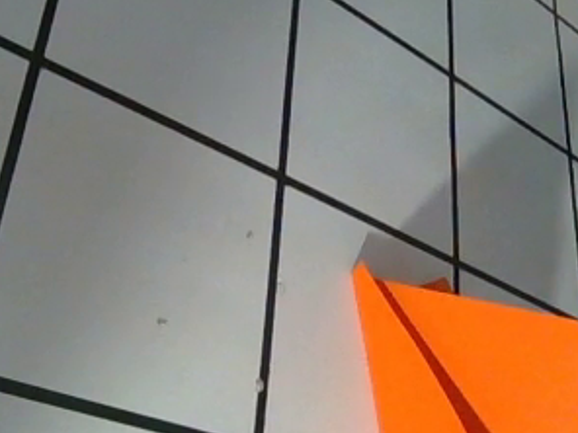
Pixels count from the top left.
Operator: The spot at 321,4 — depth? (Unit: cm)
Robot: 33.8 centimeters.
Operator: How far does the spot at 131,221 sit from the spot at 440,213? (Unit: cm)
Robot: Around 15.8 centimeters.
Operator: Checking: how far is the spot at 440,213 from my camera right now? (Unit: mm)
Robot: Its depth is about 347 millimeters.
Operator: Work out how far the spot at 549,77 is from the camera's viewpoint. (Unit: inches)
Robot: About 18.1 inches from the camera.
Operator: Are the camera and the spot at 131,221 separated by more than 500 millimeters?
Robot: no
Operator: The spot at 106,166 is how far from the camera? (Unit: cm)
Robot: Maybe 23.7 centimeters.
